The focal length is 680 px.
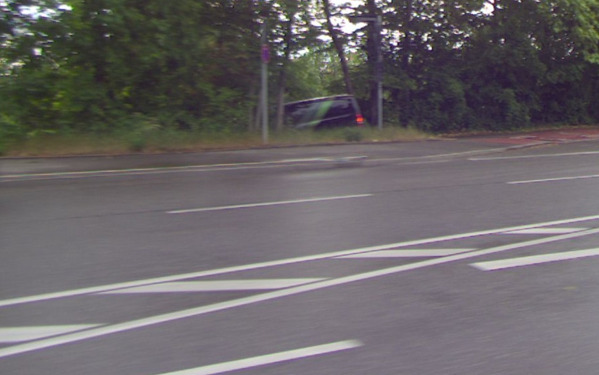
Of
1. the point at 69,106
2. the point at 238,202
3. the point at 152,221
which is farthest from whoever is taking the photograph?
the point at 69,106

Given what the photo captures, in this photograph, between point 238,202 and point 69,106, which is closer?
point 238,202

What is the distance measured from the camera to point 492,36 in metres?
24.6

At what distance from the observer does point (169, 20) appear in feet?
53.2

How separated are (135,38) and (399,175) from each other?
28.0 feet

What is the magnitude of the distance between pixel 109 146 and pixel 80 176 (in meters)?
3.29

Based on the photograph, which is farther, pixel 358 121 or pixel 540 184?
pixel 358 121

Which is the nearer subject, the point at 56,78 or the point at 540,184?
the point at 540,184

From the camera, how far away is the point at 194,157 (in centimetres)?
1367

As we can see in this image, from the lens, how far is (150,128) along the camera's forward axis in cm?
1544

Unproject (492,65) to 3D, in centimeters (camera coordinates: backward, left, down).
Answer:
(-2479, -732, -443)

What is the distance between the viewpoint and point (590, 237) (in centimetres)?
699

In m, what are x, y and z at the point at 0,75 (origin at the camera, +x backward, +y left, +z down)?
(-14.50, 5.96, -2.21)

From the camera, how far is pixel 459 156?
1498 centimetres

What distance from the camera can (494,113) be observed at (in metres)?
26.0

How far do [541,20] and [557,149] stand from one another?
37.1ft

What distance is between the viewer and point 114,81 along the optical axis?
1675 cm

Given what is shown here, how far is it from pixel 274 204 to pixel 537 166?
691cm

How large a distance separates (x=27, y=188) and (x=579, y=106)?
24.5 metres

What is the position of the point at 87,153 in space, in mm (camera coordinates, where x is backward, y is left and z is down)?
(-14175, 4134, -704)

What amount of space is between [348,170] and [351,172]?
1.24 ft

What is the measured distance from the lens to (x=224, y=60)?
1739 cm

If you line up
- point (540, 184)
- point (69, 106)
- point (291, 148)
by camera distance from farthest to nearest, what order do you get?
point (69, 106), point (291, 148), point (540, 184)
